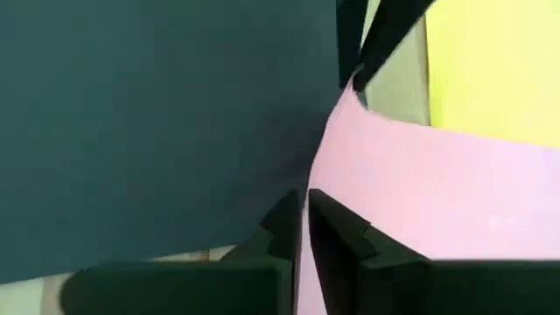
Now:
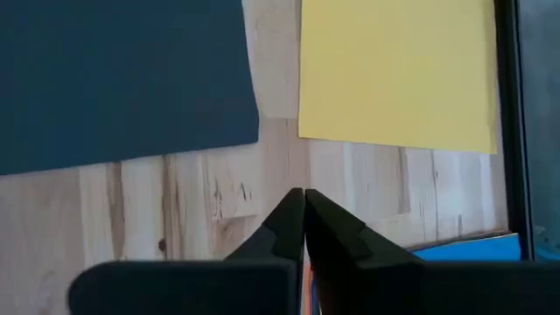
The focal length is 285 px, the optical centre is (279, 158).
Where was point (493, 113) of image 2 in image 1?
out of view
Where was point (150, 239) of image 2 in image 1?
out of view
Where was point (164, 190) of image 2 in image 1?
hidden
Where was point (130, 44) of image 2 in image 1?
[230, 86]
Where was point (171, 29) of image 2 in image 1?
[278, 67]
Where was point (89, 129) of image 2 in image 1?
[174, 203]
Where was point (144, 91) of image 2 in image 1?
[245, 148]
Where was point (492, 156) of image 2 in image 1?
out of view
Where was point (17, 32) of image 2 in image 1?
[97, 75]
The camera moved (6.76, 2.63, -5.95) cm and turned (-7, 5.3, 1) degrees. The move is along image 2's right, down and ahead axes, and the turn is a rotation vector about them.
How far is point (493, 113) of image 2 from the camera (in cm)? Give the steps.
Match in image 1: out of view, so can't triangulate
Depth by eye ≈ 38.9 cm
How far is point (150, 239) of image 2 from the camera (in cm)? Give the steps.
Match in image 1: out of view, so can't triangulate
Depth by eye ≈ 21.0 cm
